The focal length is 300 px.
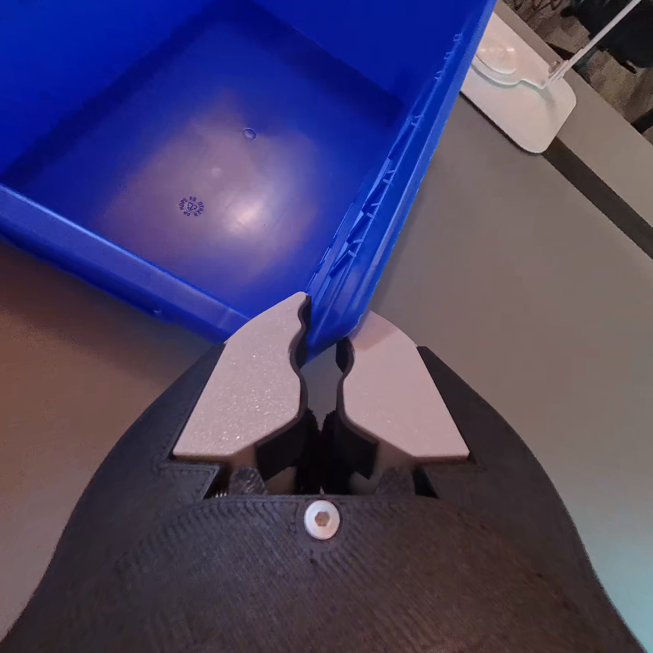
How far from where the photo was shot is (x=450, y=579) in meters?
0.05

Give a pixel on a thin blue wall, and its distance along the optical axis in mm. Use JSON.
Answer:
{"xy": [331, 307], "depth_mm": 109}

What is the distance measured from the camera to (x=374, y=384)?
82mm

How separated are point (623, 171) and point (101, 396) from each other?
1.853 ft

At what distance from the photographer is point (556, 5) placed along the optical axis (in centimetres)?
198.0

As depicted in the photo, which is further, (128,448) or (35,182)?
(35,182)

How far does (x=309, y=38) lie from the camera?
25.3cm

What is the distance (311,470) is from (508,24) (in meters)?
0.56

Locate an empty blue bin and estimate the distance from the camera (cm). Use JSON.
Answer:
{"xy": [408, 162], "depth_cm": 12.6}

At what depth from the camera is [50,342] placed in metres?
0.15

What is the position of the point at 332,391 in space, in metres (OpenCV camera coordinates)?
(0.004, 0.040, 0.189)

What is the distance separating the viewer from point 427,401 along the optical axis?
0.08 metres

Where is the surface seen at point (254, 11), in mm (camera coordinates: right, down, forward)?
(-62, -272, 243)

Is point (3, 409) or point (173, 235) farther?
point (173, 235)

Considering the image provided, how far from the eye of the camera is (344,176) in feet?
0.75

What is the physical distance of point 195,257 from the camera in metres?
0.18

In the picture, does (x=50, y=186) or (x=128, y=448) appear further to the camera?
(x=50, y=186)

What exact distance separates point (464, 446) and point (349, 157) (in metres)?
0.23

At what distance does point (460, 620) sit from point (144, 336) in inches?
6.91
